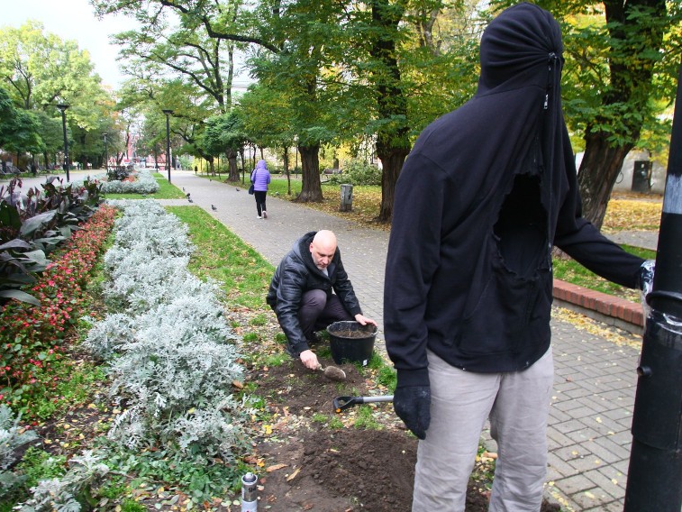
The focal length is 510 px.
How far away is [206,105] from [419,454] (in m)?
37.0

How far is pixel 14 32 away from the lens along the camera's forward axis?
4752 centimetres

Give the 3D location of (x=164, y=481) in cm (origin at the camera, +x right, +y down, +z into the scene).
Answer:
(-94, 120, 267)

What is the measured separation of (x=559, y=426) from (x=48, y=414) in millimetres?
3327

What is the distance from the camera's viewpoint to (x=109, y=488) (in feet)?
8.28

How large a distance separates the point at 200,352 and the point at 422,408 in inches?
86.6

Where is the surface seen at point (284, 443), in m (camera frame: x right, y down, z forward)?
(-0.35, 1.16, 3.13)

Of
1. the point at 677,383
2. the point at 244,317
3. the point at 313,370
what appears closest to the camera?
the point at 677,383

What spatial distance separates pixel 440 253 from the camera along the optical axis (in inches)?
66.5

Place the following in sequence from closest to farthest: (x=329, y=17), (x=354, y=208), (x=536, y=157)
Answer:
(x=536, y=157) < (x=329, y=17) < (x=354, y=208)

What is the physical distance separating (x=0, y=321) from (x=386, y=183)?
1037 cm

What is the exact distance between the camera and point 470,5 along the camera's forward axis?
20.3 meters

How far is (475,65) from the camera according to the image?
7.61m

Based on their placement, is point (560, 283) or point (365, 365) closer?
point (365, 365)

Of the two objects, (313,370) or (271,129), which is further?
(271,129)

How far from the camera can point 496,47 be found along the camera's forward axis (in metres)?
1.61

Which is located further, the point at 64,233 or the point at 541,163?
the point at 64,233

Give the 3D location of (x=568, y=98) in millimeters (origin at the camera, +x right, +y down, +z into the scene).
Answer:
(2987, -2061, 6683)

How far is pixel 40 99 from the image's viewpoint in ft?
157

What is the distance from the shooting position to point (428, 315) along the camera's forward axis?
5.75 feet

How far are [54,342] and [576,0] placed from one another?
808 centimetres

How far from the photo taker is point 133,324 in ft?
13.8

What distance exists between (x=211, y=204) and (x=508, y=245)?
1708 centimetres
